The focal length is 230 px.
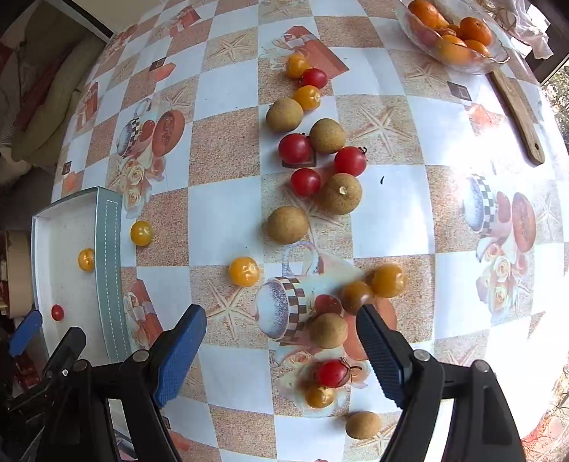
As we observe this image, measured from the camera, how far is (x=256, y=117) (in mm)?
179

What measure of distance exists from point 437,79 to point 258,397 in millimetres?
328

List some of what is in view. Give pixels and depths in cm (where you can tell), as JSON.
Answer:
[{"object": "wooden stick", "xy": [517, 113]}, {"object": "brown longan", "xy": [328, 331], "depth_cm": 13.5}, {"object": "box", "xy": [109, 254], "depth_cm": 17.9}, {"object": "red tomato", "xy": [333, 372], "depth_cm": 13.4}]

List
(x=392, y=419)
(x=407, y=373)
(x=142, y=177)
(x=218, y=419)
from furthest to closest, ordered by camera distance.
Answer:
(x=142, y=177) > (x=218, y=419) > (x=392, y=419) > (x=407, y=373)

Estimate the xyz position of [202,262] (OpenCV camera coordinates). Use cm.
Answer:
(-6.5, 2.4, 17.6)

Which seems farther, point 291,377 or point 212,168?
point 212,168

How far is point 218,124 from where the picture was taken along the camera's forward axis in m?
0.185

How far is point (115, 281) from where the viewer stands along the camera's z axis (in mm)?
182

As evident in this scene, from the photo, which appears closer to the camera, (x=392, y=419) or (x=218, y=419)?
(x=392, y=419)

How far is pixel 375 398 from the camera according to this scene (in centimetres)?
14.1

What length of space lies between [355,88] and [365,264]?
144 millimetres

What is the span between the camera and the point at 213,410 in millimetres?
164

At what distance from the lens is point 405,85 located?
0.515 ft

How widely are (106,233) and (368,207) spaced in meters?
0.229

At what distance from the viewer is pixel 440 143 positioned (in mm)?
148

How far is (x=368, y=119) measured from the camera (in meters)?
0.161

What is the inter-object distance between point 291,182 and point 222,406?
7.89 inches

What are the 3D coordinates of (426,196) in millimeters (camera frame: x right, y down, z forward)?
(104, -27, 148)
